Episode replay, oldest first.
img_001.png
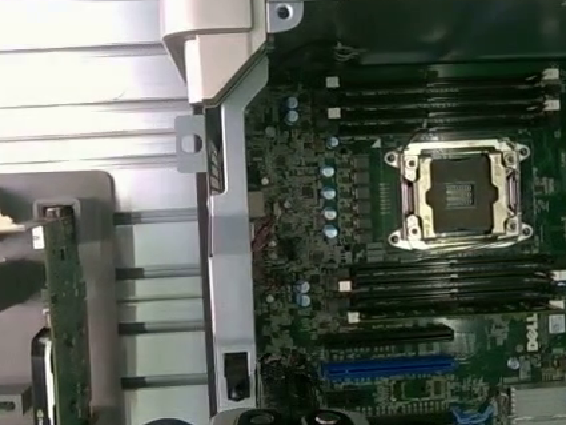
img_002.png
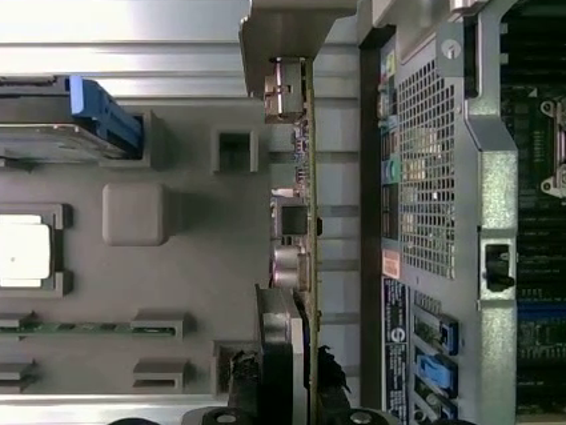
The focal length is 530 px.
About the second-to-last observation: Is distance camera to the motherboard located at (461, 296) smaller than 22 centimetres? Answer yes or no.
No
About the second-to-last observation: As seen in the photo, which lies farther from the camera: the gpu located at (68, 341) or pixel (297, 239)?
Pixel (297, 239)
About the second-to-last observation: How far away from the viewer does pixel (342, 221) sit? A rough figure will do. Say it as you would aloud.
Thirty-six centimetres
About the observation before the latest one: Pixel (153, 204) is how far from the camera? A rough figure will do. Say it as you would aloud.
Thirty-seven centimetres
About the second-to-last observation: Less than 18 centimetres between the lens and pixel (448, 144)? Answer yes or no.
No
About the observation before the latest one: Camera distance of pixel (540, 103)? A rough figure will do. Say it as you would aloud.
Thirty-six centimetres
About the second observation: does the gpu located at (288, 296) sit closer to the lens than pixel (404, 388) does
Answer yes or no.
Yes
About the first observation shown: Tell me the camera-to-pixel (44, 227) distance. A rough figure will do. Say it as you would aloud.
Twenty-eight centimetres
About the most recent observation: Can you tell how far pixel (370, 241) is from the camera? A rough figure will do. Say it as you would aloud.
Thirty-seven centimetres
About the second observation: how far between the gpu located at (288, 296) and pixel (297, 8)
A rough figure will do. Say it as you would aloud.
Eight centimetres
